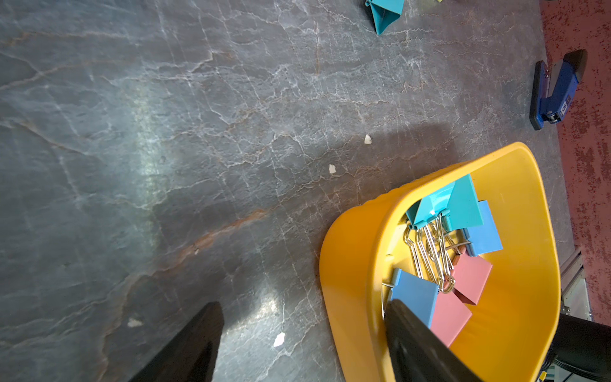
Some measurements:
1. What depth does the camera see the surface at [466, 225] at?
21.4 cm.
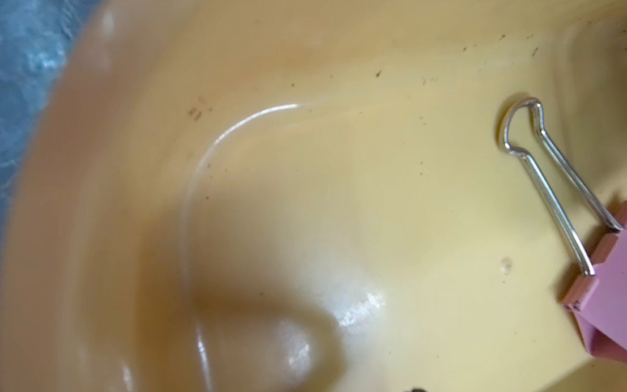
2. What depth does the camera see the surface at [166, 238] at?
9.1 cm.
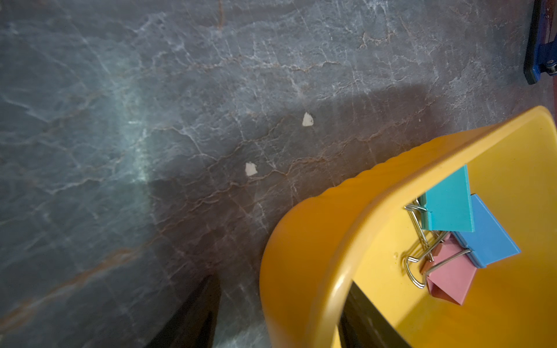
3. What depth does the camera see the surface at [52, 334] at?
7.3 cm.
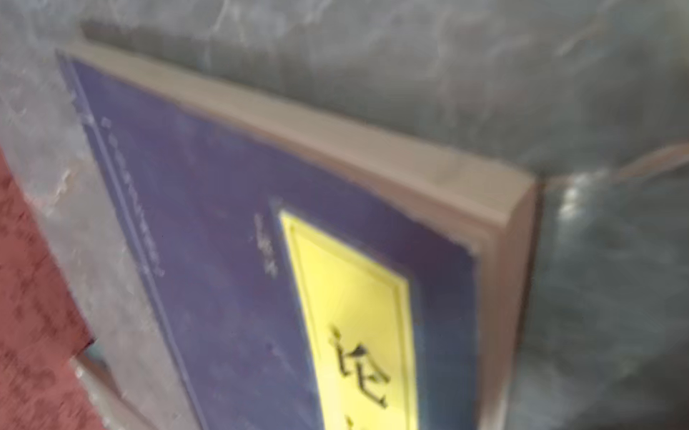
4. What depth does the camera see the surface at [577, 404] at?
8.2 cm.
